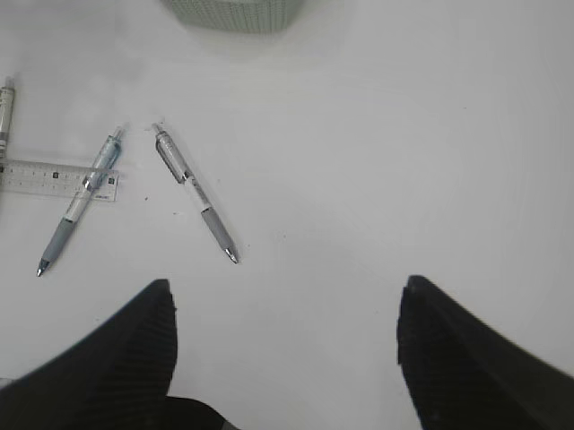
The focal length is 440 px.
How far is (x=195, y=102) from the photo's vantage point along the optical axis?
1.368 ft

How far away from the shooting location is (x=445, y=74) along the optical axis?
416mm

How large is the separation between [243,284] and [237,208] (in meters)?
0.069

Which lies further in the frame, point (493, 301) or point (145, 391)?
point (493, 301)

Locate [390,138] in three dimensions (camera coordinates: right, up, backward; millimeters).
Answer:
(95, 56, -410)

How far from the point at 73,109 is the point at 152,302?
14.74 inches

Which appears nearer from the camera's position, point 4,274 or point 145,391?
point 145,391

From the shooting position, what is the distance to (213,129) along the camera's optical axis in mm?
414

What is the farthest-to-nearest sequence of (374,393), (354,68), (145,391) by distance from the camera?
1. (354,68)
2. (374,393)
3. (145,391)

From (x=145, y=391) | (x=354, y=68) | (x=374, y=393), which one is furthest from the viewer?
(x=354, y=68)

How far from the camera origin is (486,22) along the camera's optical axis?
16.55 inches

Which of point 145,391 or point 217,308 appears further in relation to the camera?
point 217,308

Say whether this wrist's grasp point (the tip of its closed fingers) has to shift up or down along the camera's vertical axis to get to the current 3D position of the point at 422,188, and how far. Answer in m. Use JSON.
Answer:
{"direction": "up", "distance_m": 0.034}

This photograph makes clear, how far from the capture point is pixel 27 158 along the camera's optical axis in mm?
412

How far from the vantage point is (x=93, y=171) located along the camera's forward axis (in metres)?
0.401

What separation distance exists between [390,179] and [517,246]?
0.413 ft

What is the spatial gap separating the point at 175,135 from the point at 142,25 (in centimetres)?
11.4

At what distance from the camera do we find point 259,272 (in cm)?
39.7

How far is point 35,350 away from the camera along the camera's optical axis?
1.284 ft

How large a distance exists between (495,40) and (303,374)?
1.163 feet

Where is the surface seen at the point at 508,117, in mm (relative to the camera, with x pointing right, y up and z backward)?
(203, 74, -410)

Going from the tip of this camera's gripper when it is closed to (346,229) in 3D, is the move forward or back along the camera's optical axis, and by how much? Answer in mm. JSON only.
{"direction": "forward", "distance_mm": 279}

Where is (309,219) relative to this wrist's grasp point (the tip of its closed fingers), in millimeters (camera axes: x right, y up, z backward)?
(21, 6, -281)

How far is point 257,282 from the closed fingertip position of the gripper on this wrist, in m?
0.281

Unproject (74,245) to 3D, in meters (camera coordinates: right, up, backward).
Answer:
(-0.194, -0.043, -0.402)

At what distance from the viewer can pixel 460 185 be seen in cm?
40.4

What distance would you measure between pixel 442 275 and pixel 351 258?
0.269 feet
